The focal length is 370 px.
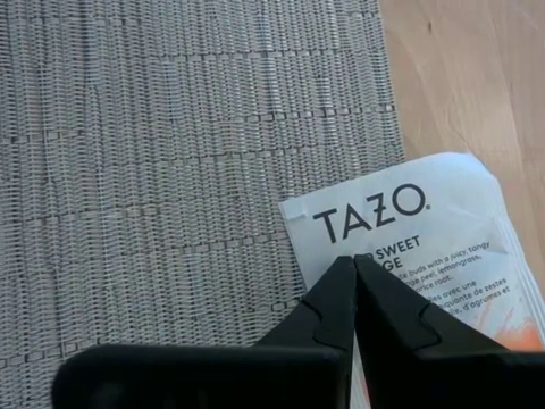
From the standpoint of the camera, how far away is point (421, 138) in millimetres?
112

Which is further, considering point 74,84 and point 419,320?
point 74,84

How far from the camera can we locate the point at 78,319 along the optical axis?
90mm

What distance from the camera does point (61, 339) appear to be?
0.297 feet

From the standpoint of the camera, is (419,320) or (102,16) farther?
(102,16)

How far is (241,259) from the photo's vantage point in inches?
3.83

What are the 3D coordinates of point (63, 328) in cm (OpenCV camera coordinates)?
(-4.9, 2.9, 9.0)

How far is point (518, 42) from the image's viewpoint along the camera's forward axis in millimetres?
126

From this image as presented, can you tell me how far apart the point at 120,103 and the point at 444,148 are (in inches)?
3.77

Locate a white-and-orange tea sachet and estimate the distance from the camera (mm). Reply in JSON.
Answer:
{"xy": [417, 256], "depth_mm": 108}

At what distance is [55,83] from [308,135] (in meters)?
0.067

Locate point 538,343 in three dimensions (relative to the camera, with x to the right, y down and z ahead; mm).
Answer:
(86, 45, 110)

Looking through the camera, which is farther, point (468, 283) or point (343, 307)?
point (468, 283)

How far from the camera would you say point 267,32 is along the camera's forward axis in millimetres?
111

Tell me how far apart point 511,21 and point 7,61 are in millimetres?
160

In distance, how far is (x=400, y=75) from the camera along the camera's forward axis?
0.115 metres

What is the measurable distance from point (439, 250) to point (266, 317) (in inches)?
2.24

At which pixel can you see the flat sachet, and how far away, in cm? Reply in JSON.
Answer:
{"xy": [377, 245], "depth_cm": 10.6}

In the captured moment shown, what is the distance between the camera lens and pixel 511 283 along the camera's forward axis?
4.38 inches
